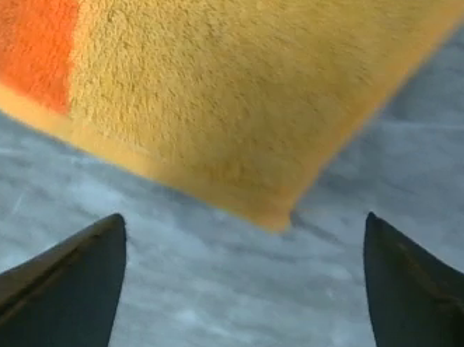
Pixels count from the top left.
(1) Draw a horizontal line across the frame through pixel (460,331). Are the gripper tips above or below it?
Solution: above
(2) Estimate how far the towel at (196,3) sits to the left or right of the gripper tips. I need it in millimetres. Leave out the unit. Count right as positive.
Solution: -9
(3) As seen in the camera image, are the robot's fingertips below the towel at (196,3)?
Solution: yes
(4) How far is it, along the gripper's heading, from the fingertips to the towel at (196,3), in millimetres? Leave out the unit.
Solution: 24
